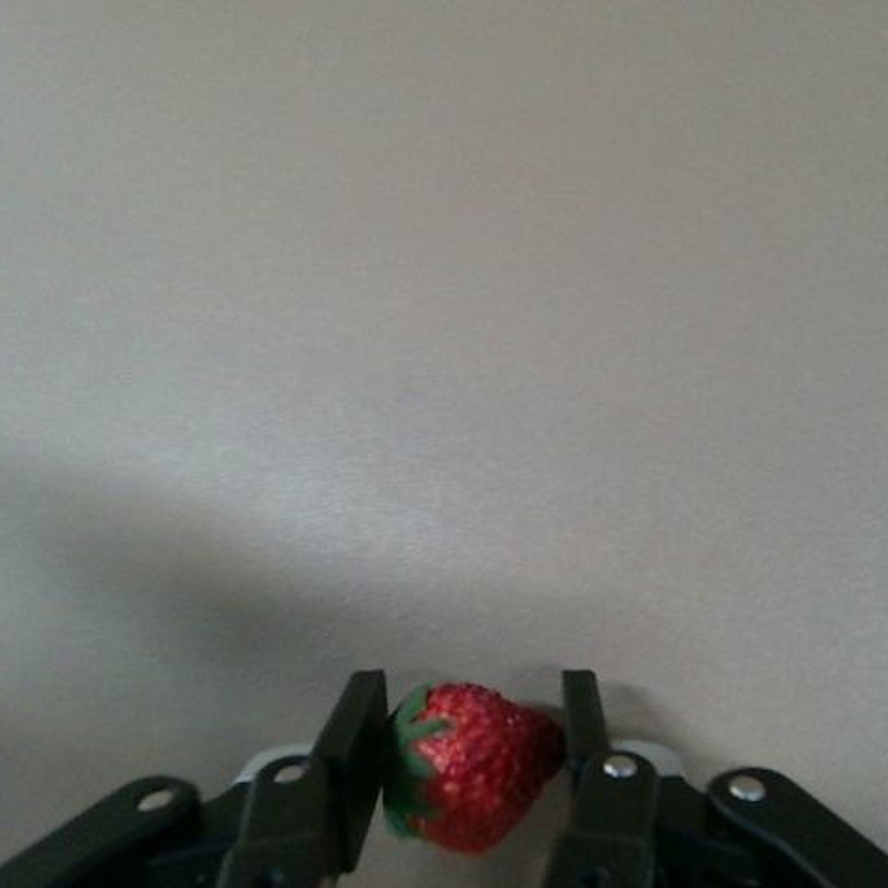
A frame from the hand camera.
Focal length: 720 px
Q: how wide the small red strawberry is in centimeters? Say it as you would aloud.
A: three centimetres
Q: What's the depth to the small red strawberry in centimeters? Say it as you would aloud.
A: fourteen centimetres
